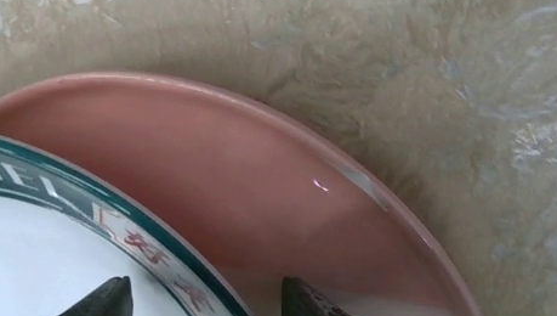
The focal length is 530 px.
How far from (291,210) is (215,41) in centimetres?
5.5

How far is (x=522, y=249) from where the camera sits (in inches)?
6.26

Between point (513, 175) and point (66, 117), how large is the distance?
129 mm

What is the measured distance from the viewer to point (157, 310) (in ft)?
0.53

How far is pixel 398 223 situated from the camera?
0.14 m

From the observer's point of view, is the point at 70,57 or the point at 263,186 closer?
the point at 263,186

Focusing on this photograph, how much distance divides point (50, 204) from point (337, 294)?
8.8cm

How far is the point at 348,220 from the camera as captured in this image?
146 mm

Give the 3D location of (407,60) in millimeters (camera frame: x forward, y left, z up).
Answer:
(147, -34, 26)

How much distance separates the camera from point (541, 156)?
14.8 centimetres

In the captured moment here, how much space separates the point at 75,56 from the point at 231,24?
0.06 meters

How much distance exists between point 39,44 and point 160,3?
0.05 m

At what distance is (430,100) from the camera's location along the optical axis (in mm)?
150

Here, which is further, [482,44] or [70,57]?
[70,57]

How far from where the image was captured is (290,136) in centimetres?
14.2

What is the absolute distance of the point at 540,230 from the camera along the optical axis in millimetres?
156

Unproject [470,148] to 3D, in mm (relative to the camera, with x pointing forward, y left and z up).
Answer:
(152, -52, 3)

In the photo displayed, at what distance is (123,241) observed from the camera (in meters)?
0.14

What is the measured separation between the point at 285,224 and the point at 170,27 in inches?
2.73

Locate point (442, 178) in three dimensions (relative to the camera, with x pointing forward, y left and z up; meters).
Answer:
(0.157, -0.046, -0.006)
